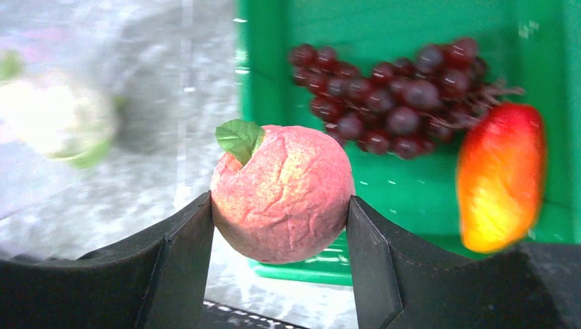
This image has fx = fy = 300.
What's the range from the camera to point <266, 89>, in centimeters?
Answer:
approx. 28.5 cm
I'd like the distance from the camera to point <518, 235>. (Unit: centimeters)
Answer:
approx. 21.2 cm
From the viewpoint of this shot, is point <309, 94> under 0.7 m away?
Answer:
yes
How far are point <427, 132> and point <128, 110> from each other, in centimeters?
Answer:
approx. 37.3 cm
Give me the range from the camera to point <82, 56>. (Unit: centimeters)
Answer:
approx. 42.9 cm
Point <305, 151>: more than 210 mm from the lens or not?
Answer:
no
